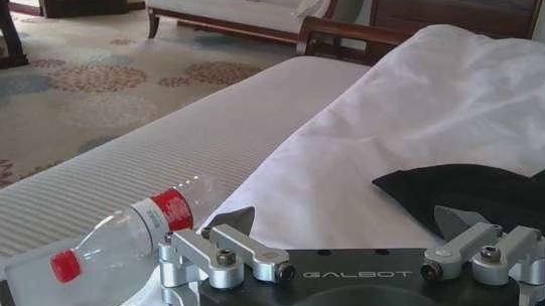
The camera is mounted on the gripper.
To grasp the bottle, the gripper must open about 6.1 centimetres.
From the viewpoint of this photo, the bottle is 46.2 centimetres away.
